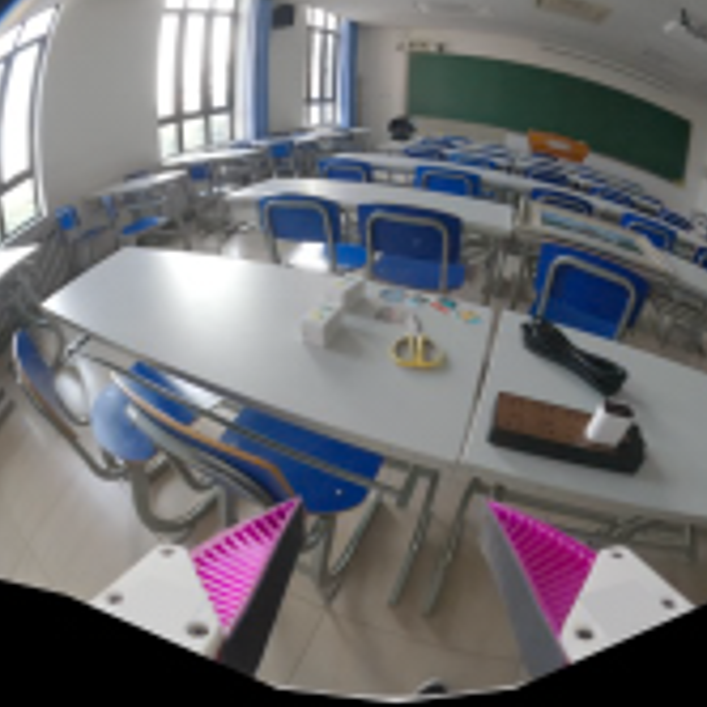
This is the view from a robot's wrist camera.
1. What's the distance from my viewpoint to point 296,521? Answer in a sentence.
The distance from the camera to point 296,521 is 5.4 in.
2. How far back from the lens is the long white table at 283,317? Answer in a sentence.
In this image, the depth of the long white table at 283,317 is roughly 27.7 in.
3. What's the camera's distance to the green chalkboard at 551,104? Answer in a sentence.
Looking through the camera, the green chalkboard at 551,104 is about 183.8 in away.
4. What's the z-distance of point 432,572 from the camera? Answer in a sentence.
By my estimate, point 432,572 is 39.6 in from the camera.
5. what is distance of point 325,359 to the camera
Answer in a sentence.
The photo places point 325,359 at a depth of 23.7 in.
